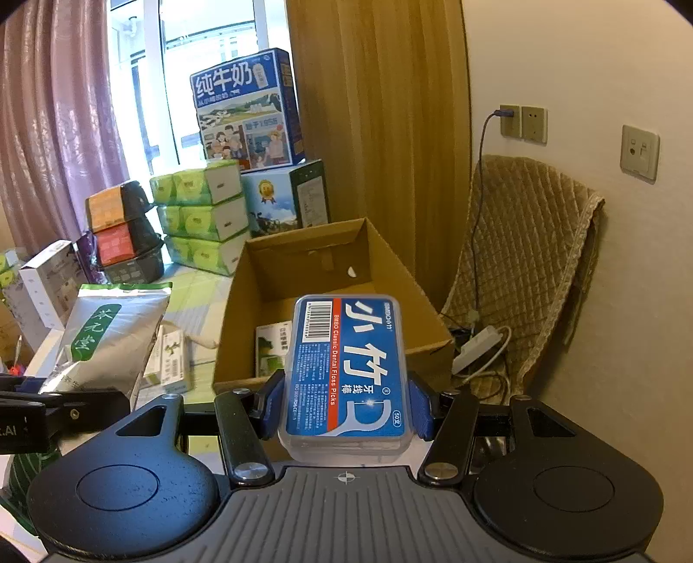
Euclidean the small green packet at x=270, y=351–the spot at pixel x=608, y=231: 65.5 cm
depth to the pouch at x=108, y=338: 14.6 cm
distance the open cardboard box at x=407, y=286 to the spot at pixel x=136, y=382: 29.7 cm
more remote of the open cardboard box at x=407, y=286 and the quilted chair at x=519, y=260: the quilted chair
